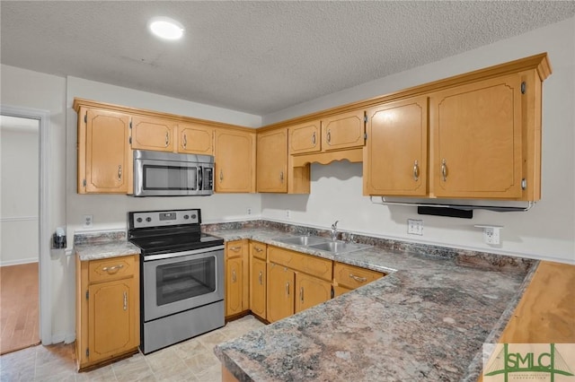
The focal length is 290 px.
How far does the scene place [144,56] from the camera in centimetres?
224

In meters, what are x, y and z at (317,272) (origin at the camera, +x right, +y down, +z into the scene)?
(0.26, 0.70, 2.47)

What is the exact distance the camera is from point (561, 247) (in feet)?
5.72

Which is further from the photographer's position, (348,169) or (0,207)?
(0,207)

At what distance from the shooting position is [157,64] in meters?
2.38

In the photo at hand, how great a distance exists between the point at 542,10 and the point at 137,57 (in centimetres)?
272

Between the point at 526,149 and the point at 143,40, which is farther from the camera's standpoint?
the point at 143,40

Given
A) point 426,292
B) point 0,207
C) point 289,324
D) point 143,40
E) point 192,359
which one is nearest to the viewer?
point 289,324

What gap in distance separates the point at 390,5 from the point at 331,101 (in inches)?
61.1

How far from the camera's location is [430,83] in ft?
6.54

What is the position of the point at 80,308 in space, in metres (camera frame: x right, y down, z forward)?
(-1.65, 0.94, 2.28)

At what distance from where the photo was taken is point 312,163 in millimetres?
3277

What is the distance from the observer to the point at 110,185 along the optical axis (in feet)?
8.42

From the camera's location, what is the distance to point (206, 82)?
280cm

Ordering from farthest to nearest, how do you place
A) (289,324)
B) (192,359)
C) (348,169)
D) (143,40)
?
(348,169), (192,359), (143,40), (289,324)

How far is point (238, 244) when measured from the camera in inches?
124

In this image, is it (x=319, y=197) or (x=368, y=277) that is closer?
(x=368, y=277)

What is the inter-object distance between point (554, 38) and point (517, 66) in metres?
0.46

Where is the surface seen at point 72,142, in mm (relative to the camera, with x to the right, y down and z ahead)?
(-2025, -461, 2699)

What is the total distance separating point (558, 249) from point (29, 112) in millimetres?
4123

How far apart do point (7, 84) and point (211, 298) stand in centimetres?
259

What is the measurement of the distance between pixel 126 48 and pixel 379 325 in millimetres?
2420

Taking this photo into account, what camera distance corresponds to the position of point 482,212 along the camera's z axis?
80.8 inches
